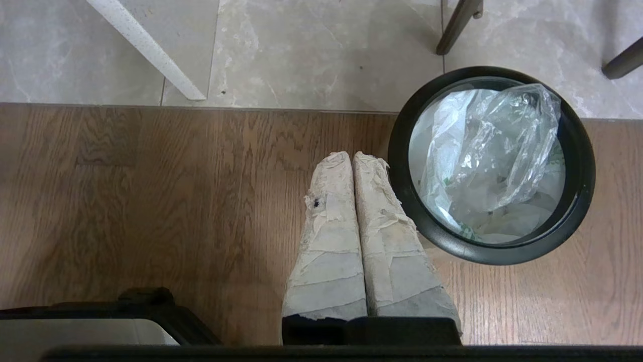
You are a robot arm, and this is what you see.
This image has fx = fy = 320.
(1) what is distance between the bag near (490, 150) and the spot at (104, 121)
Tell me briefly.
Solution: They're about 0.753 m apart.
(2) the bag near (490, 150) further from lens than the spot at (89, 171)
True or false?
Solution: False.
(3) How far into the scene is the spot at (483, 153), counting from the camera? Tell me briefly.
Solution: Depth: 0.347 m.
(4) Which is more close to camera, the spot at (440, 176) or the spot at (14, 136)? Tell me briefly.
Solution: The spot at (440, 176) is closer to the camera.
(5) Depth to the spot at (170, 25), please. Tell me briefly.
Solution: Roughly 0.534 m from the viewpoint.
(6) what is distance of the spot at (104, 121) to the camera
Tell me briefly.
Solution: 0.700 m or so.
